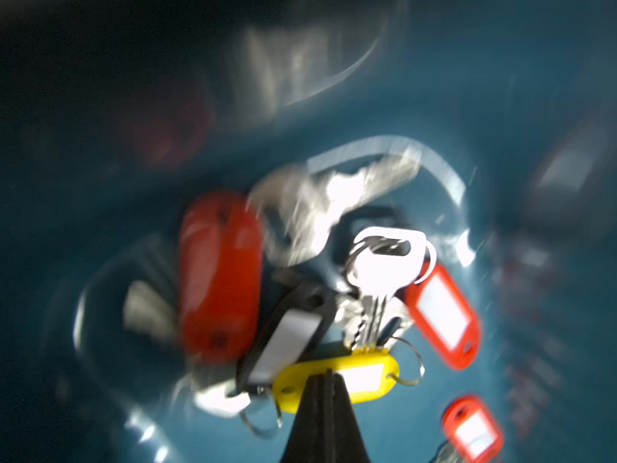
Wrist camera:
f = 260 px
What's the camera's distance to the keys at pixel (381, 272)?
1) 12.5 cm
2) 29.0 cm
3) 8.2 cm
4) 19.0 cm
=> 3) 8.2 cm
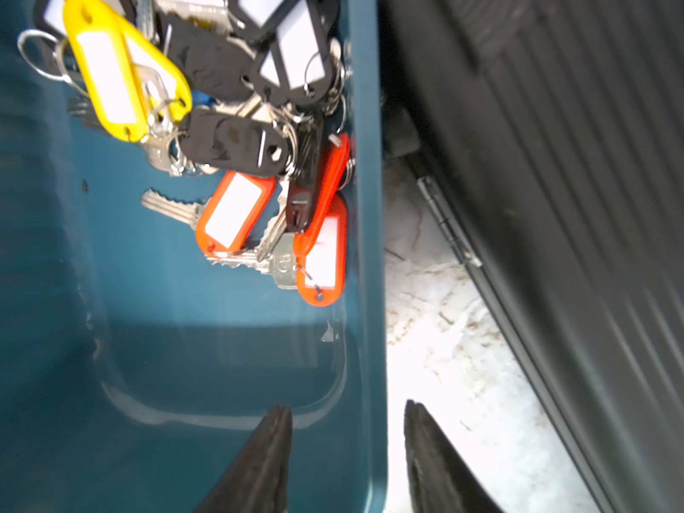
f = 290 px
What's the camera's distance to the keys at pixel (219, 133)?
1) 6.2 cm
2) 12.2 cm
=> 2) 12.2 cm
